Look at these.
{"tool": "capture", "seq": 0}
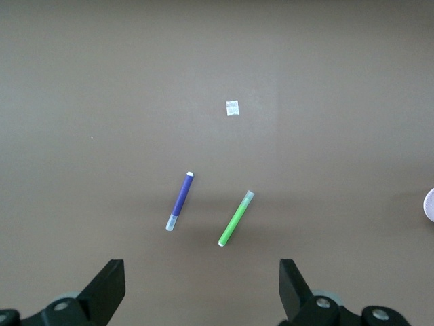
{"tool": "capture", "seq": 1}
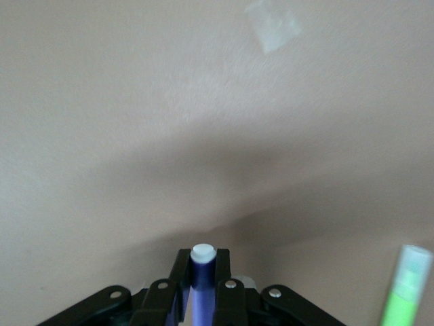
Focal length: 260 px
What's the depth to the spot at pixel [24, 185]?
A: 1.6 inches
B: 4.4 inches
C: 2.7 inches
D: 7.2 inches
D
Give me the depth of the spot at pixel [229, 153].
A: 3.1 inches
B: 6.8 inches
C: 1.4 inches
B
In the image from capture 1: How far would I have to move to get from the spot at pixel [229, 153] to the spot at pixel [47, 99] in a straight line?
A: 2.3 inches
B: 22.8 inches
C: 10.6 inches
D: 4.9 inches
D
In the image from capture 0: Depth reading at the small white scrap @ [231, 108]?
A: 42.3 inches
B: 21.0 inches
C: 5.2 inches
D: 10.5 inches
B
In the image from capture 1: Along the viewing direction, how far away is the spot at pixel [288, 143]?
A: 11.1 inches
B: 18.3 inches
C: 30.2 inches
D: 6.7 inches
D
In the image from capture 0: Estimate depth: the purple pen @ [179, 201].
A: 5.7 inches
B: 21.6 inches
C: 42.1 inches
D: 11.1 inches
B
